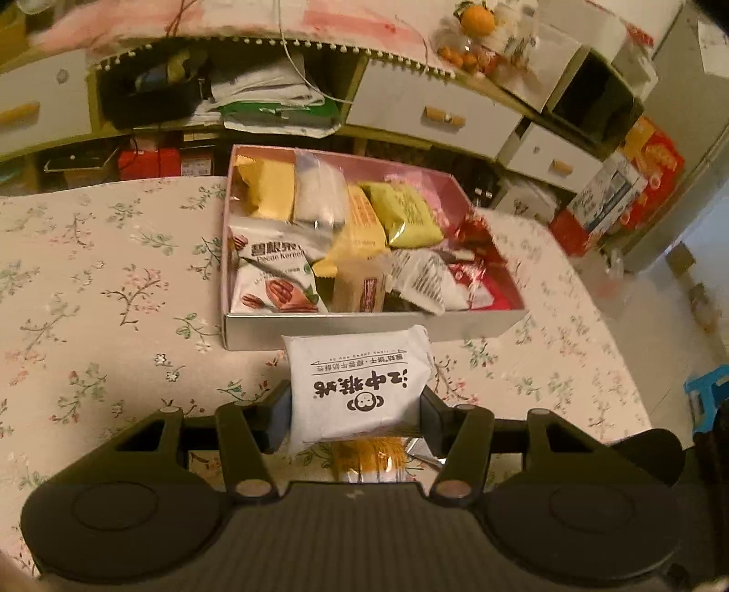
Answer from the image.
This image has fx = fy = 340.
The orange packet at column 369, row 460 lies at roughly 0.19 m from the camera.
From the lens, the surface at column 533, row 339 is about 0.33 m away.
The range from the camera to the floral cloth at column 114, row 296 is 0.21 m.
In the real scene, the white packet at column 360, row 387 and the floral cloth at column 114, row 296 are separated by 0.20 m, point to point.
The camera's distance to the white packet at column 360, row 387 comes out to 0.14 m.
Of the surface at column 180, row 149 and the surface at column 483, row 135, the shallower in depth is the surface at column 180, row 149.
The estimated depth of the surface at column 512, row 264 from the camera is 0.40 m.
